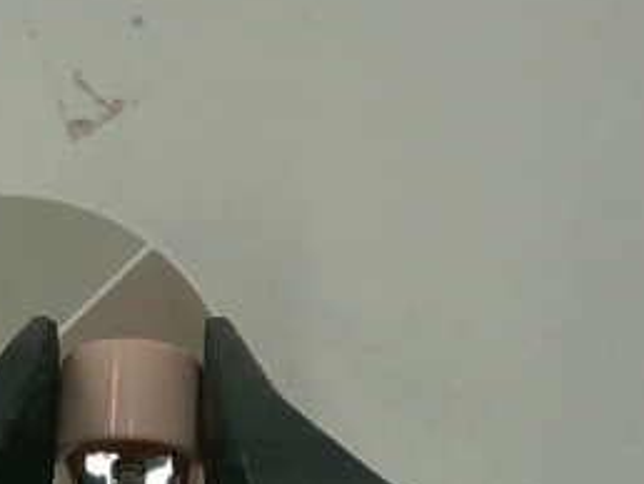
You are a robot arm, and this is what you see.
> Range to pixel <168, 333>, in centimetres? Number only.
19
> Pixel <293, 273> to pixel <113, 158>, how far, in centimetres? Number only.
9
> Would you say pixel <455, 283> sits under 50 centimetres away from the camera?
Yep
